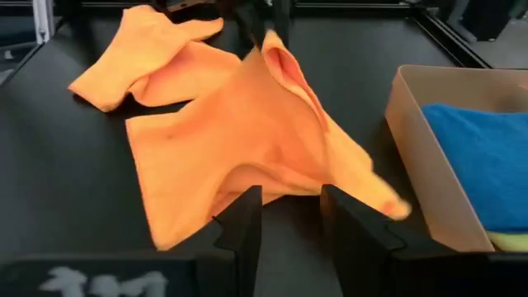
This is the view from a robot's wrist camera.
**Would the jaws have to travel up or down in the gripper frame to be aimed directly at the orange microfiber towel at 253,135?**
Down.

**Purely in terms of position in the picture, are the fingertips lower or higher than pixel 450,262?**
Higher.

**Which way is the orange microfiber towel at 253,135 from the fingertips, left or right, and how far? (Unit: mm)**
Left: 23 mm.

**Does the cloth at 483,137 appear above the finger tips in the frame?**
Yes.

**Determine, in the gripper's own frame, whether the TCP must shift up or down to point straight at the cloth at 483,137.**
Down.

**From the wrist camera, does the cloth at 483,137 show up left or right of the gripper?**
Right.

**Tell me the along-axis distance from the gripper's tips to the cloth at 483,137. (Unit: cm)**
18 cm.

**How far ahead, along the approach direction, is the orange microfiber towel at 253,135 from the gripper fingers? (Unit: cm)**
18 cm.

